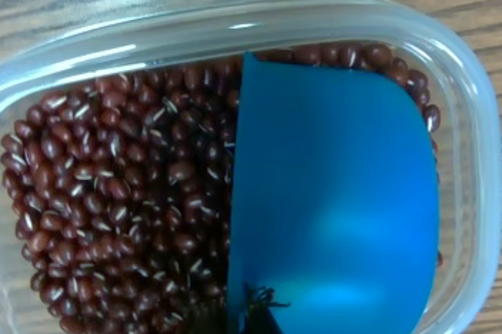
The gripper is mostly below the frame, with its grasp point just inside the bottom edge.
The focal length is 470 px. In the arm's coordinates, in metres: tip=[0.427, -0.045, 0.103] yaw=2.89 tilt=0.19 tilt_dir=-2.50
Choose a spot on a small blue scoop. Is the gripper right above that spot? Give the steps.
Small blue scoop: pixel (335, 199)
Where the gripper would land: (223, 223)
Offset right in the picture ≈ 0.021 m
Offset up in the picture ≈ 0.022 m
Picture right, in the arm's axes = (cos(yaw), sin(yaw)) = (cos(2.89), sin(2.89)) = (-0.969, 0.249)
Picture up, in the arm's axes = (-sin(yaw), cos(yaw)) = (-0.249, -0.969)
Move = offset right · picture right + offset up · picture up = 0.021 · (-0.969, 0.249) + 0.022 · (-0.249, -0.969) = (-0.026, -0.016) m
Target = tip + move = (0.427, -0.045) + (-0.026, -0.016) = (0.401, -0.061) m
Length of the move = √((-0.026)² + (-0.016)²) = 0.031 m
Lined up (within 0.02 m)? 0.031 ≥ 0.02, so no
